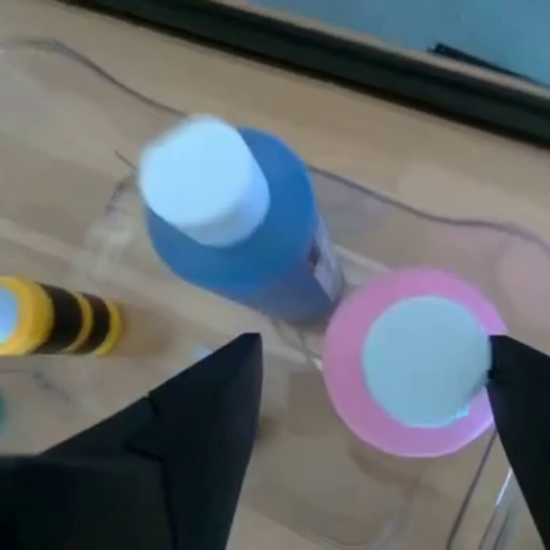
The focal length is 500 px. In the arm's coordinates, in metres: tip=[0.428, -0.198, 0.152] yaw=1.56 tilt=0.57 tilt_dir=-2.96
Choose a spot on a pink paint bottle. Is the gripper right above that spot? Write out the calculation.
Pink paint bottle: at (423, 365)
Going straight down, the gripper lands at: (380, 355)
Error right in the picture ≈ 0.009 m
Error up in the picture ≈ -0.003 m
Picture right, in the arm's axes = (cos(yaw), sin(yaw)) = (cos(1.56), sin(1.56)) = (0.011, 1.000)
Picture up, in the arm's axes = (-sin(yaw), cos(yaw)) = (-1.000, 0.011)
Move = error right × picture right + error up × picture up = 0.009 × (0.011, 1.000) + (-0.003) × (-1.000, 0.011) = (0.003, 0.009) m
Goal = tip + move = (0.428, -0.198) + (0.003, 0.009) = (0.431, -0.189) m
Distance to move = √(0.003² + 0.009²) = 0.009 m
Lined up (within 0.02 m)? 0.009 < 0.02, so yes
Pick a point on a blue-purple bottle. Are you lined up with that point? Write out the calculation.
Blue-purple bottle: at (248, 229)
Going straight down, the gripper lands at: (380, 355)
Error right in the picture ≈ -0.034 m
Error up in the picture ≈ 0.033 m
Picture right, in the arm's axes = (cos(yaw), sin(yaw)) = (cos(1.56), sin(1.56)) = (0.011, 1.000)
Picture up, in the arm's axes = (-sin(yaw), cos(yaw)) = (-1.000, 0.011)
Move = error right × picture right + error up × picture up = -0.034 × (0.011, 1.000) + 0.033 × (-1.000, 0.011) = (-0.033, -0.034) m
Goal = tip + move = (0.428, -0.198) + (-0.033, -0.034) = (0.395, -0.232) m
Distance to move = √((-0.033)² + (-0.034)²) = 0.047 m
Lined up (within 0.02 m)? 0.047 ≥ 0.02, so no
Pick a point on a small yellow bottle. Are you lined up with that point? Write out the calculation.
Small yellow bottle: at (42, 317)
Going straight down, the gripper lands at: (380, 355)
Error right in the picture ≈ -0.147 m
Error up in the picture ≈ 0.018 m
Picture right, in the arm's axes = (cos(yaw), sin(yaw)) = (cos(1.56), sin(1.56)) = (0.011, 1.000)
Picture up, in the arm's axes = (-sin(yaw), cos(yaw)) = (-1.000, 0.011)
Move = error right × picture right + error up × picture up = -0.147 × (0.011, 1.000) + 0.018 × (-1.000, 0.011) = (-0.020, -0.147) m
Goal = tip + move = (0.428, -0.198) + (-0.020, -0.147) = (0.408, -0.345) m
Distance to move = √((-0.020)² + (-0.147)²) = 0.148 m
Lined up (within 0.02 m)? 0.148 ≥ 0.02, so no
